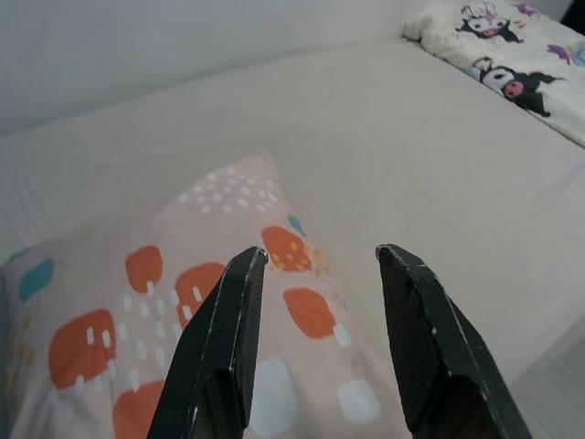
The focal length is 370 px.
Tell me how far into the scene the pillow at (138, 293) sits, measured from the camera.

Close to 0.350 m.

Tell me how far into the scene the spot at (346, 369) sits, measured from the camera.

Close to 0.327 m.

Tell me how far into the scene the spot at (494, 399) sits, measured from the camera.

Close to 0.063 m.

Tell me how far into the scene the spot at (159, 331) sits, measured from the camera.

Close to 0.326 m.

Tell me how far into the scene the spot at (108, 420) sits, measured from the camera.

Close to 0.280 m.

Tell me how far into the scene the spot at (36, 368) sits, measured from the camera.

Close to 0.318 m.

